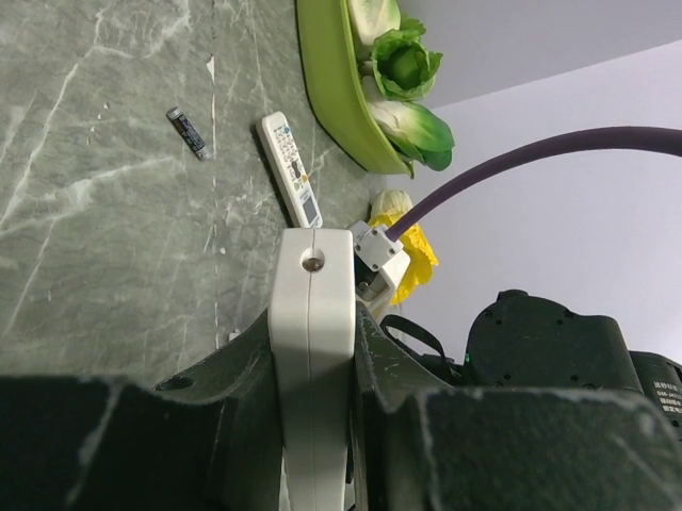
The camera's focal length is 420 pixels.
> What's the z-distance of the surface at [665, 261] from the camera (cm)? Just the number.
75.4
> Ranking the surface at [484, 346] and the surface at [215, 373] by distance from the camera, which comes out farther?
surface at [484, 346]
> Checking: how far is the surface at [46, 30] from my camera right now (cm)? Just the number.
21.9
